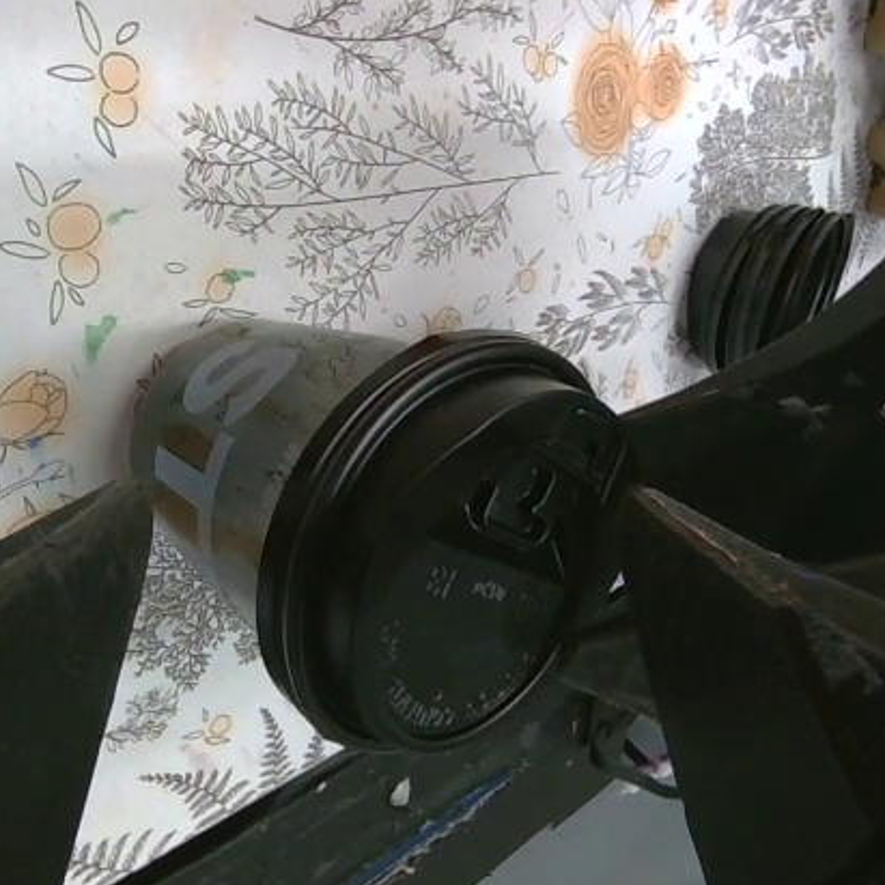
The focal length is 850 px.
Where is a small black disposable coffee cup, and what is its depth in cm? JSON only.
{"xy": [392, 502], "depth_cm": 14.1}
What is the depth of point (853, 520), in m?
0.22
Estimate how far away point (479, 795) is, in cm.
39.3
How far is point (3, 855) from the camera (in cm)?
9.3
